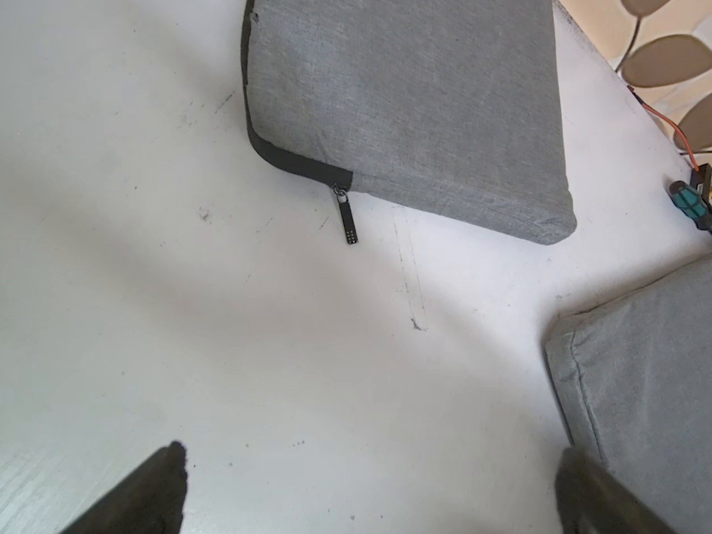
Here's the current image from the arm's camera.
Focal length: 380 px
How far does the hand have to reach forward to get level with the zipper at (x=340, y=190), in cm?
roughly 18.2 cm

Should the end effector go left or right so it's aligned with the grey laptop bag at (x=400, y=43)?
right

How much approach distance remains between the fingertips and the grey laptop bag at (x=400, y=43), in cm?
roughly 23.9 cm

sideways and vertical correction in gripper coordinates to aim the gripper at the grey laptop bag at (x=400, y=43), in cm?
right by 2.1 cm, up by 9.4 cm

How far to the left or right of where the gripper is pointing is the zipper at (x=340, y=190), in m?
left by 0.020 m

